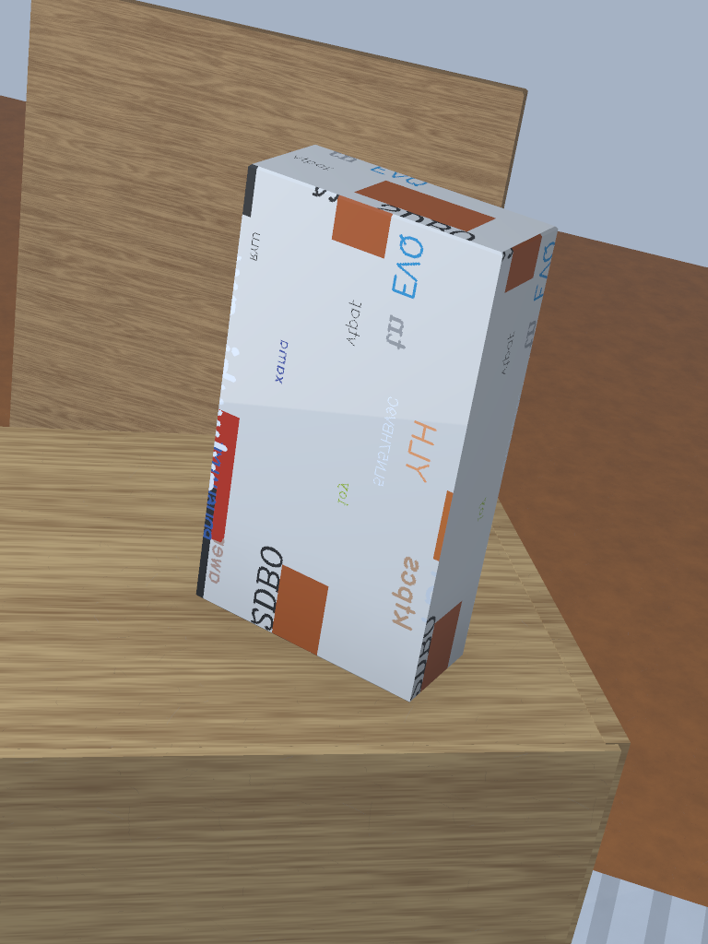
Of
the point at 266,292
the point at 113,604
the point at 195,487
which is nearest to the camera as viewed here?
the point at 266,292

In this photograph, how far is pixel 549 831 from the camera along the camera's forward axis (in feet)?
1.736

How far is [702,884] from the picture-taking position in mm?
2436

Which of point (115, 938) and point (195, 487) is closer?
point (115, 938)

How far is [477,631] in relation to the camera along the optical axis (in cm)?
56.6

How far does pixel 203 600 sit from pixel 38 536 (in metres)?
0.070

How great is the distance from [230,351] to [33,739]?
5.46 inches

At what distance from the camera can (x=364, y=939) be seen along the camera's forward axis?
0.537m

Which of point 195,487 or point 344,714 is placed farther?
point 195,487

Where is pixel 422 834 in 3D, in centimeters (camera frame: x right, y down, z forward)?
(2.3, 12.0, 51.8)

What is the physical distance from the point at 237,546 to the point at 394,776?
9.7 centimetres

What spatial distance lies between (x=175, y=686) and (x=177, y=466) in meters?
0.148

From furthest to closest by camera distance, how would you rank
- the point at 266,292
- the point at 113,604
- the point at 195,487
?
the point at 195,487 → the point at 113,604 → the point at 266,292

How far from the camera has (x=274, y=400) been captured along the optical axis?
1.670ft

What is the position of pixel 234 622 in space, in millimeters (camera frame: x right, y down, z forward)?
(-42, 53, 548)

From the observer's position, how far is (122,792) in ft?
1.587

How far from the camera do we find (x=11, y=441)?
63.8 cm

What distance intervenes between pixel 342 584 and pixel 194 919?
0.121 meters

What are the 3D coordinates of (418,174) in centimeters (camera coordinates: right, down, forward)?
(10.2, -47.4, 249.0)

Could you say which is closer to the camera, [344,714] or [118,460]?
[344,714]

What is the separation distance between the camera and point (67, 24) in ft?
8.388

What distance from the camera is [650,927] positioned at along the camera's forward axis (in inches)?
49.18

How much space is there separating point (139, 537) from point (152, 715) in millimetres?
107
